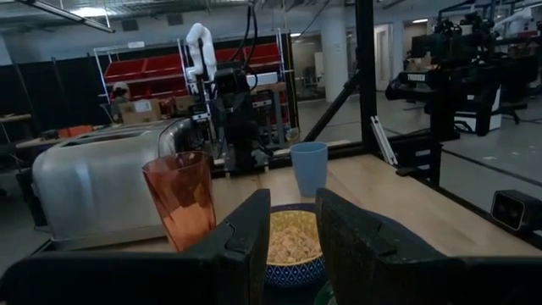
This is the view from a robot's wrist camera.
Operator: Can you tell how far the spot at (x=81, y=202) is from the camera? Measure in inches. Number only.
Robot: 18.0
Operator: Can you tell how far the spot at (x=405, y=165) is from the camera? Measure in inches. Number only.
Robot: 32.0
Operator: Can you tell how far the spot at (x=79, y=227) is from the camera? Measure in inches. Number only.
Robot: 18.4
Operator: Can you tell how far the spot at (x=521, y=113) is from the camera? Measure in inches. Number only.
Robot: 166.9
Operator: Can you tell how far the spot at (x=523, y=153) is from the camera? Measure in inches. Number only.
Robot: 114.2
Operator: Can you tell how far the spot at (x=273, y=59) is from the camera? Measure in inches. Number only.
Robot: 176.5
